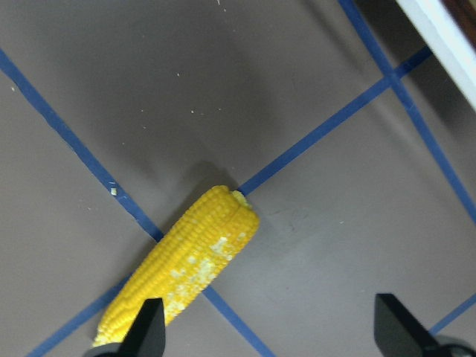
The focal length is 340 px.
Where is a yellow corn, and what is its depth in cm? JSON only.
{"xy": [216, 228], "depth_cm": 25.2}
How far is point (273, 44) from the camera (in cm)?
27.6
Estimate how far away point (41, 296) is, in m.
0.29
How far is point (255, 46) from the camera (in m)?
0.28
